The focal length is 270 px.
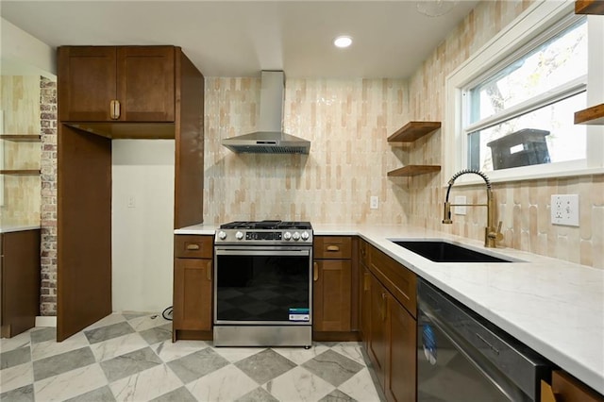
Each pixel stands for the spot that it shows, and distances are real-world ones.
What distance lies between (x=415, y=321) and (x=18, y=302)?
3114 mm

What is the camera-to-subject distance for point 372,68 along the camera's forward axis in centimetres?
258

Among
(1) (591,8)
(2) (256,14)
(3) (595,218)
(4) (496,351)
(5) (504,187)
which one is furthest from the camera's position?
(2) (256,14)

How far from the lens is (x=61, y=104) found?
2.21 m

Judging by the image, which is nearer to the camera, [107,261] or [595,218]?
[595,218]

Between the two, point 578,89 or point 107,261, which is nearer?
point 578,89

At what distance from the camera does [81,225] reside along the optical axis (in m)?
2.39

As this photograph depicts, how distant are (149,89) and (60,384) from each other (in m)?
2.12

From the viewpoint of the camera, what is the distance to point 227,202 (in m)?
2.80

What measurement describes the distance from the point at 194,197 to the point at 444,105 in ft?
7.42

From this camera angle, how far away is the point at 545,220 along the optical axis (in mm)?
1224

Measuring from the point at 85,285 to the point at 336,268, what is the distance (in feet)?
7.33

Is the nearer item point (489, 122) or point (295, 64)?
point (489, 122)

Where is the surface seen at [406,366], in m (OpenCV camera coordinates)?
(0.45, 0.71, 1.18)

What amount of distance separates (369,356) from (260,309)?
86cm

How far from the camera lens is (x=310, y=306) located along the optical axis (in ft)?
7.04

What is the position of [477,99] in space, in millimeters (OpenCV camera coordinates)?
(1199, -695, 1877)

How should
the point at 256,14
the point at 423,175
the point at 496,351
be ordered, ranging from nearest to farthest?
the point at 496,351 → the point at 256,14 → the point at 423,175

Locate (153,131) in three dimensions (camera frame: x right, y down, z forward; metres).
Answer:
(-1.37, -0.64, 2.53)

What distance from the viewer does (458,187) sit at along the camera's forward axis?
1874 millimetres

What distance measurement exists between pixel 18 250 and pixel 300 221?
2.41 meters

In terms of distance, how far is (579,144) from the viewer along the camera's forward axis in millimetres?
1127

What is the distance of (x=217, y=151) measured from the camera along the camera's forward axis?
2.80 meters
